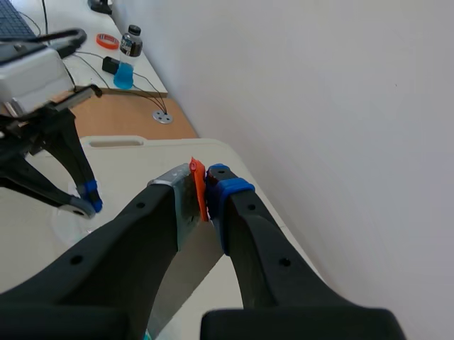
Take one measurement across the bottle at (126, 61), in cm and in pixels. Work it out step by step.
Real span: about 22.7 cm
Endpoints: (120, 88), (136, 25)
Apparent span = sqrt((136 - 120)^2 + (88 - 25)^2) = 65 px
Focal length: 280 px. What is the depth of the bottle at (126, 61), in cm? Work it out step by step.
Distance from the camera = focal length * real span / apparent span = 280 * 22.7 / 65 = 97.8 cm
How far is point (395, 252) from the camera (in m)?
0.554
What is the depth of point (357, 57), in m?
0.568
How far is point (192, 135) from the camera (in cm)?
101.7
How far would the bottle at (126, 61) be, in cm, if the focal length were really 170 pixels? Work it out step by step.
Distance from the camera = focal length * real span / apparent span = 170 * 22.7 / 65 = 59.4 cm
